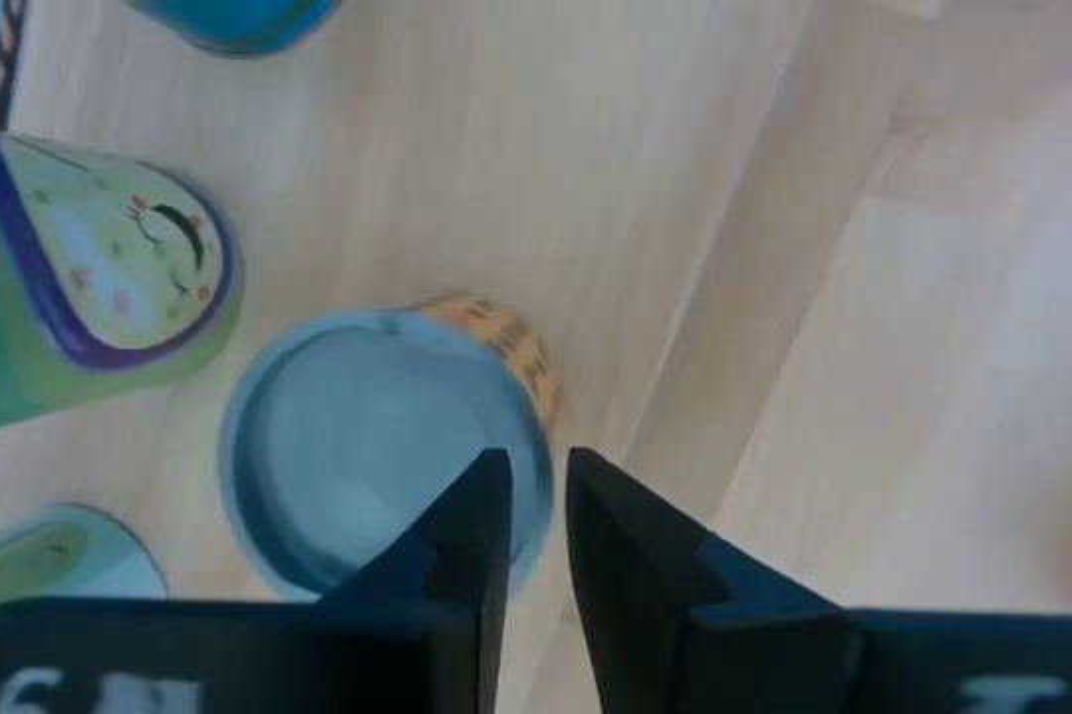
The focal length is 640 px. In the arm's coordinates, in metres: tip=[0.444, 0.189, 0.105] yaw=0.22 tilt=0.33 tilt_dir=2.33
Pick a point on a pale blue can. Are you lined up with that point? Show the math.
Pale blue can: at (215, 30)
Where the gripper would land: (536, 467)
Offset right in the image ≈ -0.080 m
Offset up in the image ≈ 0.097 m
Image right, in the arm's axes = (cos(yaw), sin(yaw)) = (cos(0.22), sin(0.22)) = (0.976, 0.218)
Image up, in the arm's axes = (-sin(yaw), cos(yaw)) = (-0.218, 0.976)
Move = offset right × image right + offset up × image up = -0.080 × (0.976, 0.218) + 0.097 × (-0.218, 0.976) = (-0.099, 0.077) m
Goal = tip + move = (0.444, 0.189) + (-0.099, 0.077) = (0.345, 0.266) m
Length of the move = √((-0.099)² + 0.077²) = 0.125 m
Lined up (within 0.02 m)? 0.125 ≥ 0.02, so no
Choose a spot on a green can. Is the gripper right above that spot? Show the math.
Green can: at (38, 280)
Where the gripper would land: (536, 467)
Offset right in the image ≈ -0.090 m
Offset up in the image ≈ 0.034 m
Image right, in the arm's axes = (cos(yaw), sin(yaw)) = (cos(0.22), sin(0.22)) = (0.976, 0.218)
Image up, in the arm's axes = (-sin(yaw), cos(yaw)) = (-0.218, 0.976)
Move = offset right × image right + offset up × image up = -0.090 × (0.976, 0.218) + 0.034 × (-0.218, 0.976) = (-0.095, 0.014) m
Goal = tip + move = (0.444, 0.189) + (-0.095, 0.014) = (0.349, 0.203) m
Length of the move = √((-0.095)² + 0.014²) = 0.096 m
Lined up (within 0.02 m)? 0.096 ≥ 0.02, so no
